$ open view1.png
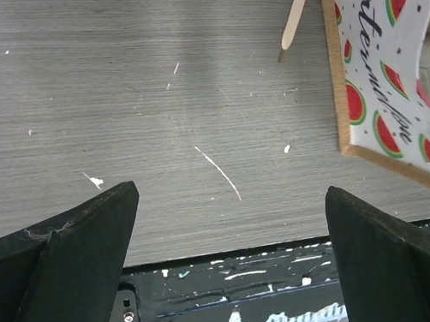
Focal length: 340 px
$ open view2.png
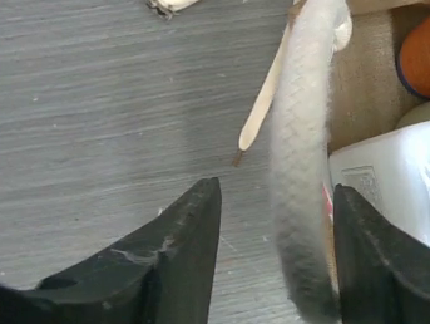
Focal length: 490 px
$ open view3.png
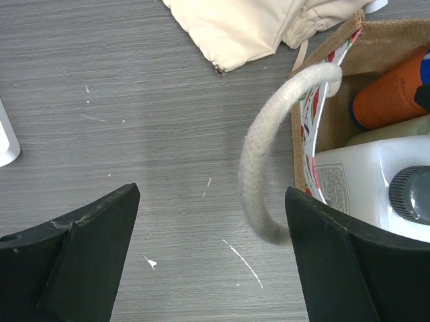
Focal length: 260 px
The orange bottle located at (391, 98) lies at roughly 242 millimeters from the camera.
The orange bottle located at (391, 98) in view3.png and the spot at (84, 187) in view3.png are 363 millimeters apart.
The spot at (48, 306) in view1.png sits 83 millimeters from the camera.
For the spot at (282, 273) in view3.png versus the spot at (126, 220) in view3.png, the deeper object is the spot at (282, 273) in view3.png.
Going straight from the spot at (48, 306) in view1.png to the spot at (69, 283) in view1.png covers 10 millimeters.
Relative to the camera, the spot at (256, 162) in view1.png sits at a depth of 344 millimeters.
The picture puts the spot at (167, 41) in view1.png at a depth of 288 millimeters.
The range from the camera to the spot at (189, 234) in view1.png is 358 millimeters.
